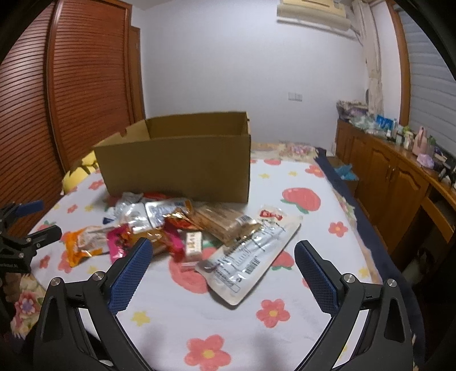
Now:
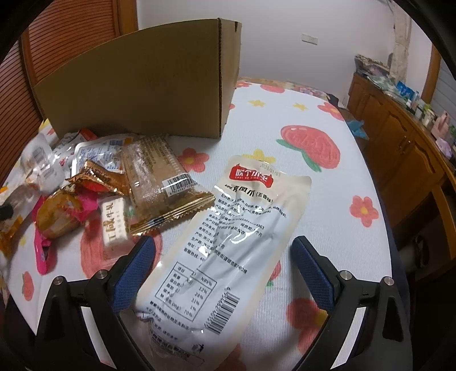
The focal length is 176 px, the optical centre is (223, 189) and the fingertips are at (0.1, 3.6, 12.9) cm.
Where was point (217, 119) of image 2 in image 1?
[246, 191]
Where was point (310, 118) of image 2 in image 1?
[300, 180]
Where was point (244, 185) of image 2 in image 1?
[267, 219]
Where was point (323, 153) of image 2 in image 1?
[310, 203]
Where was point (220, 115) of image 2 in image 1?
[248, 189]
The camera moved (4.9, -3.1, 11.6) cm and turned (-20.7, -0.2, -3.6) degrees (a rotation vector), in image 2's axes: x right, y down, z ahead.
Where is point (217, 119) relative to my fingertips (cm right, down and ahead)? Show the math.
Same point in image 1: (246, 191)
Lens distortion: small
Without the rotation = (246, 191) rotated by (20.7, 0.2, 3.6) degrees = (250, 126)
Disparity in x = 250 - 217 = 33 px
Pixels from centre = 250 - 223 = 27 px
Depth = (focal length · move right - pixels from centre · move ahead) / disparity = (176 · 4.9 - 27 · 11.6) / 33 = (862.4 - 313.2) / 33 = 549.2 / 33 = 16.6 cm
Right of the camera ≈ -0.6 cm
Down from the camera ≈ -7.0 cm
From the fingertips = (right, down, depth) - fingertips = (-0.6, -7.0, 16.6) - (0.1, 3.6, 12.9) = (-0.7, -10.6, 3.7) cm
Would closing now pinch that exact spot? no
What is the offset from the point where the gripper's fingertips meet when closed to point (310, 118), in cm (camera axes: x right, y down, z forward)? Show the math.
Same point in image 1: (300, 180)
Lens distortion: too large to triangulate
Estimated depth ≈ 21.7 cm
Right of the camera ≈ 12.6 cm
Down from the camera ≈ -10.3 cm
From the fingertips = (right, down, depth) - fingertips = (12.6, -10.3, 21.7) - (0.1, 3.6, 12.9) = (12.5, -13.9, 8.8) cm
Would closing now pinch that exact spot? no
